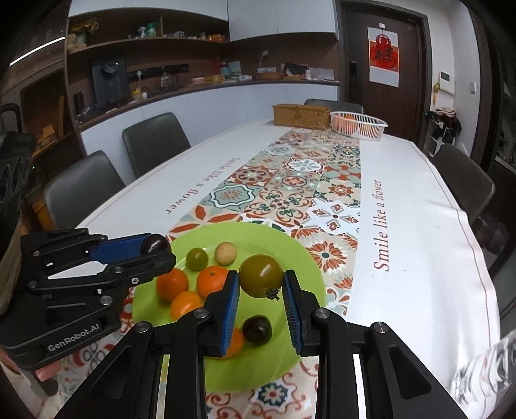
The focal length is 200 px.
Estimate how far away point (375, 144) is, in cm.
62.5
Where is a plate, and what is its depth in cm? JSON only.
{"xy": [255, 367], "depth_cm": 13.8}
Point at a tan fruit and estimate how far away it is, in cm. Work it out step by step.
Location: (226, 250)
Edges: (214, 253), (236, 253)
Span in the image = 236 - 214 = 22 px
Physical span ≈ 2.7 cm
Distance from the camera = focal length · physical span / span in the image = 200 · 2.7 / 22 = 24.5 cm
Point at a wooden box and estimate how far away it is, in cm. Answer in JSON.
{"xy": [309, 117], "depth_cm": 76.1}
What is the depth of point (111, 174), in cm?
67.0
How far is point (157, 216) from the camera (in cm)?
35.0
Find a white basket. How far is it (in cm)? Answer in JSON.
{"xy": [357, 125], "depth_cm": 66.2}
